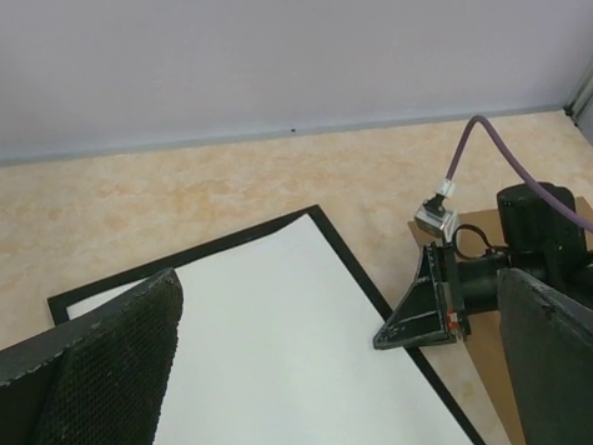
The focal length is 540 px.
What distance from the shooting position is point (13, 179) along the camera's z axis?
709mm

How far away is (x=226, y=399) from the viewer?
0.559 meters

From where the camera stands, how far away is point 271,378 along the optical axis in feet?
1.894

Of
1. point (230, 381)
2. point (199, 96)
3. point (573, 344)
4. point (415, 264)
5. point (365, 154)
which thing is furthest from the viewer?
point (365, 154)

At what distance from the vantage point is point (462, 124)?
0.886 m

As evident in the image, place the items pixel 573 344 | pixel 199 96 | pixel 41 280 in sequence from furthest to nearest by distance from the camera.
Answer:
pixel 199 96 → pixel 41 280 → pixel 573 344

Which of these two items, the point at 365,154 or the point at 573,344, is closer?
the point at 573,344

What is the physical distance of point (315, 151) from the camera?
80.4cm

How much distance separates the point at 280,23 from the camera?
69.7cm

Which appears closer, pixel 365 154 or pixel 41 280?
pixel 41 280

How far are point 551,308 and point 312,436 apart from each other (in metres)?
0.481

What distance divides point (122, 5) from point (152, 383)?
597mm

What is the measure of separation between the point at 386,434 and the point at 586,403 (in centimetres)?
49.9

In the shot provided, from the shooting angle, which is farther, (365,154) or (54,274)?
(365,154)

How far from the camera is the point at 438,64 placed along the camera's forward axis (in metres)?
0.821

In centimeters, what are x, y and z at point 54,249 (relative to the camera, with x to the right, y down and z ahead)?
(-28.0, 3.1, 65.1)

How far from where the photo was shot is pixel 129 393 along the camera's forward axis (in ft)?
0.377

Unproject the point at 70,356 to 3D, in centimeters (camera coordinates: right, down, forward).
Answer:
(-3.7, 2.2, 9.2)

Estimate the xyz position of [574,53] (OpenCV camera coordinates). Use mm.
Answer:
(477, -290, 878)

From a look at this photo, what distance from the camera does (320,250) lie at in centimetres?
68.8

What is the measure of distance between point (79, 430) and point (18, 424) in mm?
19

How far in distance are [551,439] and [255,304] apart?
534mm

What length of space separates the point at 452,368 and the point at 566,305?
1.744 ft
